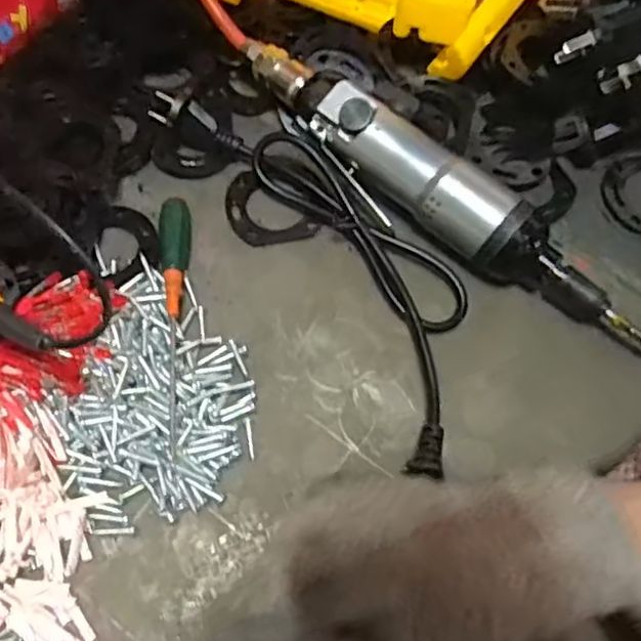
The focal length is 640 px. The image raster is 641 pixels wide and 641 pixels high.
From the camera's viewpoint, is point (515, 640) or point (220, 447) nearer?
point (515, 640)

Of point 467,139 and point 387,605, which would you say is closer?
point 387,605

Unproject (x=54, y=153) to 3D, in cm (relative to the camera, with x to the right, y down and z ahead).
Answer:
(-14.8, -9.3, 34.8)

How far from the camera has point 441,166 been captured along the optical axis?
1.164 feet

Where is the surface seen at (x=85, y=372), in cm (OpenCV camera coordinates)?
(-12.0, 2.6, 31.7)

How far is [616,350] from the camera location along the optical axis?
0.36 metres

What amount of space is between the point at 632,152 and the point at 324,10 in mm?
208

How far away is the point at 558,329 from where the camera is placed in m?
0.36

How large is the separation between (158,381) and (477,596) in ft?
0.60

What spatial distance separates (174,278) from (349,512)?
0.17 m

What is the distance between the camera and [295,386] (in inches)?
13.42

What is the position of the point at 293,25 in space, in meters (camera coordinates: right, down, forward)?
(-0.019, -0.188, 0.417)

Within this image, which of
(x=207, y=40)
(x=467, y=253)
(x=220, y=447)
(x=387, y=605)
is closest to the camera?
(x=387, y=605)

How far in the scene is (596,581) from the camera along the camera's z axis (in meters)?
0.22

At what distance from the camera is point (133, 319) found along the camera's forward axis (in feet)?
1.11

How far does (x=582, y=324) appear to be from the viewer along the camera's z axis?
1.191 feet

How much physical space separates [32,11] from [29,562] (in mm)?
315

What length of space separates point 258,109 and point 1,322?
0.741ft

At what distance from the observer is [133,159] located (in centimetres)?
38.3

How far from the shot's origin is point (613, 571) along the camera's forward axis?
222 mm

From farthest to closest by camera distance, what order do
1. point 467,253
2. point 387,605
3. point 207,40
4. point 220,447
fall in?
point 207,40
point 467,253
point 220,447
point 387,605

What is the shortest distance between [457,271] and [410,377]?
0.218 feet

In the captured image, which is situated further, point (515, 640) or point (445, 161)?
point (445, 161)
